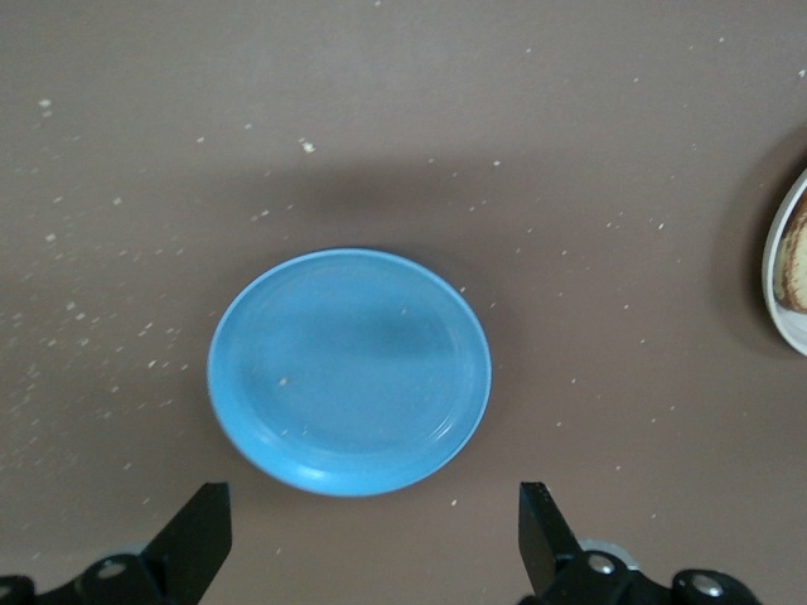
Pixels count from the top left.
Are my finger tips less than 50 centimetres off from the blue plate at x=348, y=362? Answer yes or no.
yes

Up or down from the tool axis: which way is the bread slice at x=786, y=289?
up

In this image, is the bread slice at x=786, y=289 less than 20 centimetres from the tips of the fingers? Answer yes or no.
no

